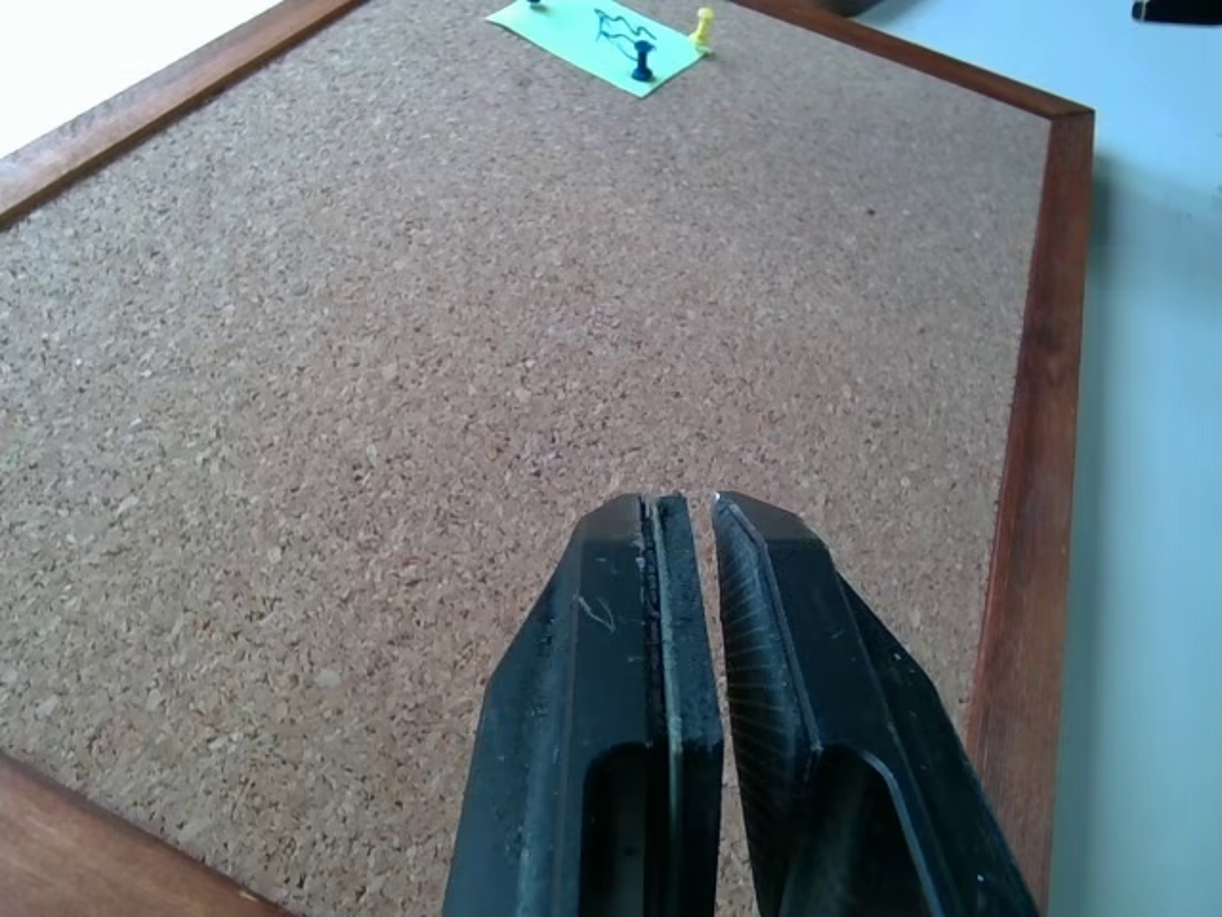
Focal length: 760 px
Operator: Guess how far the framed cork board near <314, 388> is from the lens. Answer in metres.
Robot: 0.180 metres
